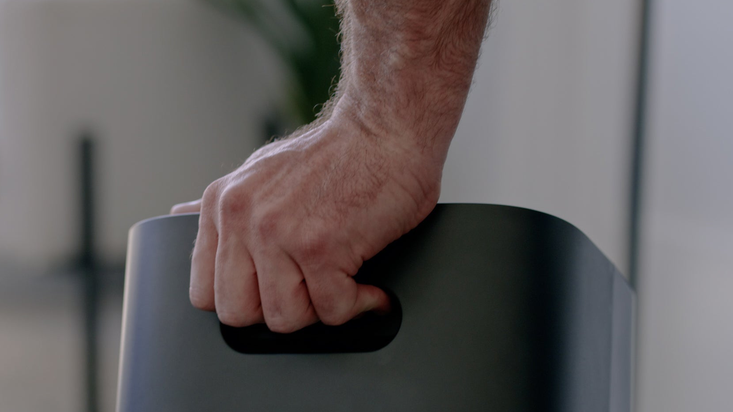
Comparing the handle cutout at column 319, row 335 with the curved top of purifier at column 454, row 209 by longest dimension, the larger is the curved top of purifier.
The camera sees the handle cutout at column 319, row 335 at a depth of 31 inches.
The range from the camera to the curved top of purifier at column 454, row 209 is 30 inches.
